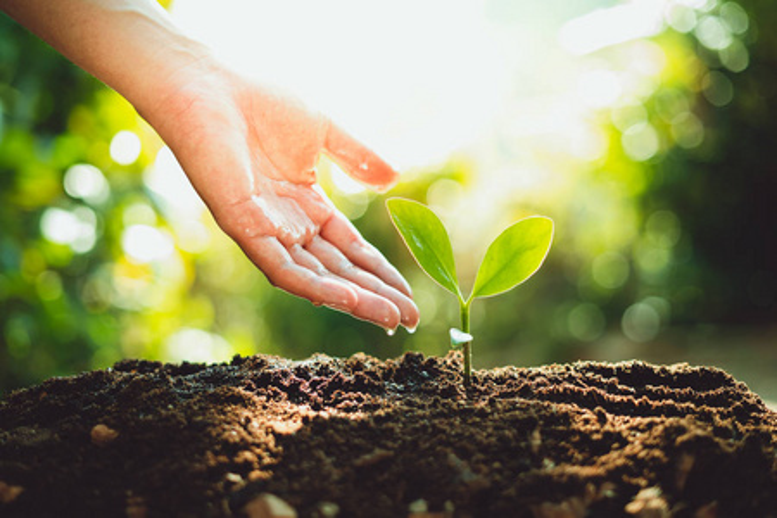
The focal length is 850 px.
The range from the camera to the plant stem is 17.3 inches.
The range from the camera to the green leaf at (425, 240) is 17.6 inches.
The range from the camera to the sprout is 17.5 inches.
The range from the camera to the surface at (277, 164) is 21.6 inches.
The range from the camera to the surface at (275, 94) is 21.1 inches.
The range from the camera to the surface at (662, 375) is 18.0 inches.
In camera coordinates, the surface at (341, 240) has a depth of 21.6 inches.
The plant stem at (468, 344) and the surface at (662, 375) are 4.3 inches apart.
